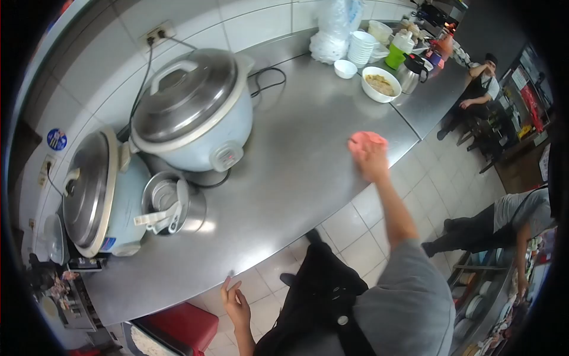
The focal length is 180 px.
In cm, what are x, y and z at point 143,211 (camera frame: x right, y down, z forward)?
(-45.0, 11.5, 44.2)

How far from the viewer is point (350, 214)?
4.589 feet

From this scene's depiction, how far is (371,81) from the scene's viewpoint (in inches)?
26.12

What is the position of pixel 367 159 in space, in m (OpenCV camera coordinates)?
(0.273, -0.053, 0.554)

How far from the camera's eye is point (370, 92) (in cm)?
65.2

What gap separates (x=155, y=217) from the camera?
435mm

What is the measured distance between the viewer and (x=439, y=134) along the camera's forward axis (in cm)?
158.6

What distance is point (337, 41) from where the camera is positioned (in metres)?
0.612

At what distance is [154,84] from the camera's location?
331mm

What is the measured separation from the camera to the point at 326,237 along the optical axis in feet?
4.193

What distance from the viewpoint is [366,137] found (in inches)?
23.58

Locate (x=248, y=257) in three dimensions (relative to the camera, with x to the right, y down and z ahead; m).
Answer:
(-0.113, 0.256, 0.524)

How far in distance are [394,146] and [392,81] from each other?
0.997 feet

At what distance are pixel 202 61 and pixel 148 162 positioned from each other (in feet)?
1.406

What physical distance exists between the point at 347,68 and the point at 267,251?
0.802 meters
